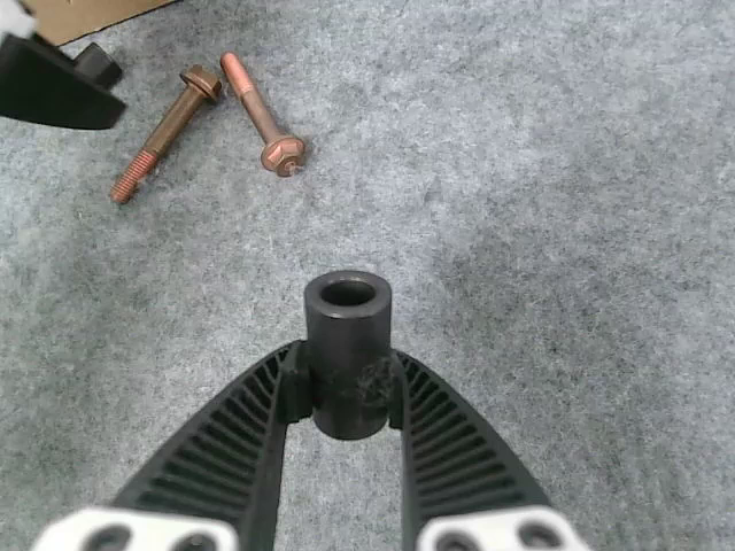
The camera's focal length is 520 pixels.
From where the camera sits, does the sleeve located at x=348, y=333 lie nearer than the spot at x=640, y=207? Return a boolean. true
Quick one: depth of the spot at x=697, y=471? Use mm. 186 mm
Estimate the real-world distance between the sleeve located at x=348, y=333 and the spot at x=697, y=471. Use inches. 6.1 in
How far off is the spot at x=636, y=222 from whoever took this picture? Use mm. 214 mm
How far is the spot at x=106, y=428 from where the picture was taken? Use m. 0.218 m
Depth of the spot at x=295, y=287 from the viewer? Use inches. 8.8 in
